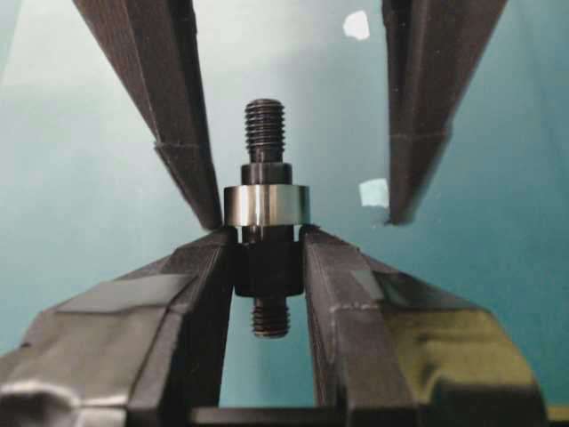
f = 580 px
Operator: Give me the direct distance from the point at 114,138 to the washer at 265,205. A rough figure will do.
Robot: Roughly 14 centimeters.
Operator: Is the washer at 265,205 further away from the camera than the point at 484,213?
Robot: No.
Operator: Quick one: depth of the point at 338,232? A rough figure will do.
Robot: Roughly 23 centimeters.
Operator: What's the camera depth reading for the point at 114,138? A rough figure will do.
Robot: Roughly 27 centimeters.
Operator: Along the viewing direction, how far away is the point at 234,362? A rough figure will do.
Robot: Roughly 22 centimeters.
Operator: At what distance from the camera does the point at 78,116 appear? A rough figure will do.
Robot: Roughly 28 centimeters.
